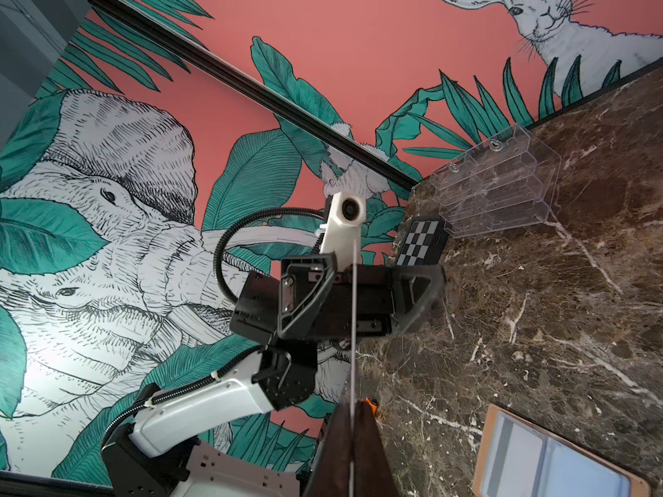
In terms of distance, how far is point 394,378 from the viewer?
0.590 m

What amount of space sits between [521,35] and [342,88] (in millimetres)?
376

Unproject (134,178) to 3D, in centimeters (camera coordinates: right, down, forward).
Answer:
(-48.4, -16.0, 72.9)

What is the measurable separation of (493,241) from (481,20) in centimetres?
32.2

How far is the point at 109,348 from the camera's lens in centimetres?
70.3

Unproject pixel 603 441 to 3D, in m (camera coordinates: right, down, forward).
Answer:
(0.261, 0.173, 0.243)

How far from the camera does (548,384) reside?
0.306m

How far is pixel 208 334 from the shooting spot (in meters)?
0.760

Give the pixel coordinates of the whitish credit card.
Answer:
(353, 344)

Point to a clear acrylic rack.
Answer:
(502,184)

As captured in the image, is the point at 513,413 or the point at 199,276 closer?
the point at 513,413

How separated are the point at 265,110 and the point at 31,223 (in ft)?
1.963

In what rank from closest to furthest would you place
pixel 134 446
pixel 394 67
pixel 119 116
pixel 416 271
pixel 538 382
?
pixel 416 271 < pixel 538 382 < pixel 134 446 < pixel 394 67 < pixel 119 116

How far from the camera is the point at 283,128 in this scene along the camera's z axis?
840 mm

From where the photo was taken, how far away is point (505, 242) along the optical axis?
450 millimetres

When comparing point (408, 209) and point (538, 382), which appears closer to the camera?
point (538, 382)

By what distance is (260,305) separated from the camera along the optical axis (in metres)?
0.312

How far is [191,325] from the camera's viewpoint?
0.750m

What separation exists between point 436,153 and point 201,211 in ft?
2.108
